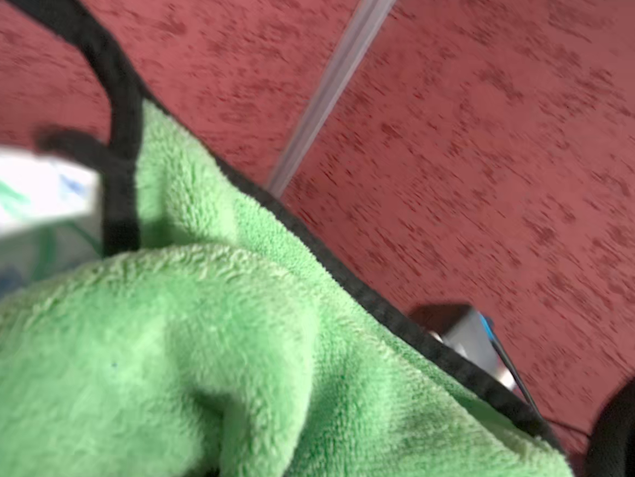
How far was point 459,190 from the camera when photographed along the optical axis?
662 millimetres

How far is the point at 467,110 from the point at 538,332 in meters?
0.338

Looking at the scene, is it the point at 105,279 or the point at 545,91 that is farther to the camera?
the point at 545,91

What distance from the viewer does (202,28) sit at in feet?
1.485

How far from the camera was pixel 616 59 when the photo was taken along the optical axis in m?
0.549

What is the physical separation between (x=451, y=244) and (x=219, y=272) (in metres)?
0.651

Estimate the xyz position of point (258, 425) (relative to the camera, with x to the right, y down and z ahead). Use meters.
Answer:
(-0.012, 0.034, 0.069)

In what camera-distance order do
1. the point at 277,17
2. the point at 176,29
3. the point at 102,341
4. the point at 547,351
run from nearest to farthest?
the point at 102,341
the point at 176,29
the point at 277,17
the point at 547,351

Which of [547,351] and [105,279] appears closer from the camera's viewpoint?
[105,279]

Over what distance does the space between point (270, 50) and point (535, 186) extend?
43.2cm

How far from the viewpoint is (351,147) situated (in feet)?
2.448

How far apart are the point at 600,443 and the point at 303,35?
58.6 cm

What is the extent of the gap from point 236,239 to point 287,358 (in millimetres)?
31

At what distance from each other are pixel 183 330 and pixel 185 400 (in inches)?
0.56

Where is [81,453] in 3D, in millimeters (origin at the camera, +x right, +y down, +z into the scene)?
(-45, 39, 61)

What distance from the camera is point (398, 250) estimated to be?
28.72 inches

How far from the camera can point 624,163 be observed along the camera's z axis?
559mm

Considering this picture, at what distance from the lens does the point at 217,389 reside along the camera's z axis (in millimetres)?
71

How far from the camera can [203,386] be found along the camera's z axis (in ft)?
0.234

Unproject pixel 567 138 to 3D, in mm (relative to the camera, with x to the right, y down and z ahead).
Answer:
(328, -124, 584)

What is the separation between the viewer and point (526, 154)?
2.002 feet

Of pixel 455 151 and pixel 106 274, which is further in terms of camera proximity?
pixel 455 151

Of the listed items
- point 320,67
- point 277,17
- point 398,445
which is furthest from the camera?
point 320,67
